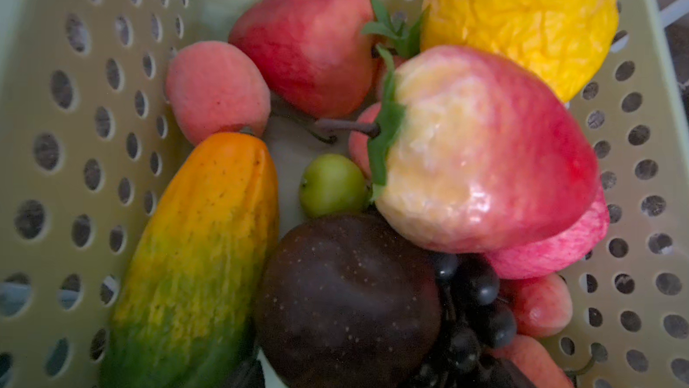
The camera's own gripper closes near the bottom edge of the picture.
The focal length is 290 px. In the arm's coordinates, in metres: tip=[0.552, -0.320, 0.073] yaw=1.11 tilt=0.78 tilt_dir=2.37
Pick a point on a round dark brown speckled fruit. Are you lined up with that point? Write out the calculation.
Round dark brown speckled fruit: pixel (347, 307)
Spot straight below the gripper: (371, 380)
Offset right in the image: about -0.013 m
Offset up in the image: about 0.022 m
Image right, in the arm's axes = (cos(yaw), sin(yaw)) = (cos(1.11), sin(1.11)) = (0.445, 0.896)
Image up, in the arm's axes = (-sin(yaw), cos(yaw)) = (-0.896, 0.445)
Move = offset right * image right + offset up * image up = -0.013 * (0.445, 0.896) + 0.022 * (-0.896, 0.445) = (-0.025, -0.002) m
Target = tip + move = (0.552, -0.320) + (-0.025, -0.002) = (0.527, -0.322) m
Distance to move = sqrt((-0.025)^2 + (-0.002)^2) = 0.025 m
Lined up (within 0.02 m)? 0.025 >= 0.02, so no
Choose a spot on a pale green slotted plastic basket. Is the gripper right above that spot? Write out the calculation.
Pale green slotted plastic basket: pixel (72, 151)
Spot straight below the gripper: (371, 380)
Offset right in the image: about -0.083 m
Offset up in the image: about 0.057 m
Image right, in the arm's axes = (cos(yaw), sin(yaw)) = (cos(1.11), sin(1.11)) = (0.445, 0.896)
Image up, in the arm's axes = (-sin(yaw), cos(yaw)) = (-0.896, 0.445)
Move = offset right * image right + offset up * image up = -0.083 * (0.445, 0.896) + 0.057 * (-0.896, 0.445) = (-0.088, -0.049) m
Target = tip + move = (0.552, -0.320) + (-0.088, -0.049) = (0.464, -0.369) m
Distance to move = sqrt((-0.088)^2 + (-0.049)^2) = 0.101 m
Lined up (within 0.02 m)? 0.101 >= 0.02, so no
